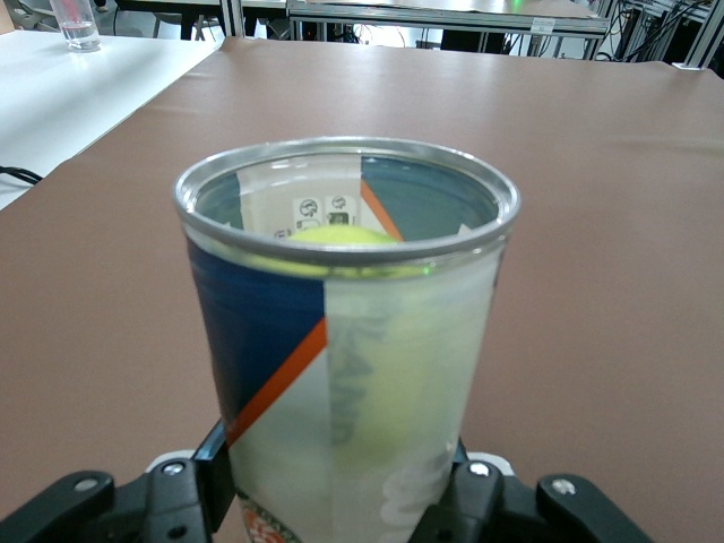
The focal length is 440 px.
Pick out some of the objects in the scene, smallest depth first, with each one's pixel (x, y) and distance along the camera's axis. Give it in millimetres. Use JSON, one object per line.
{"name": "yellow tennis ball", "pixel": [328, 234], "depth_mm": 134}
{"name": "clear drinking glass", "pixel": [75, 18], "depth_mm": 1028}

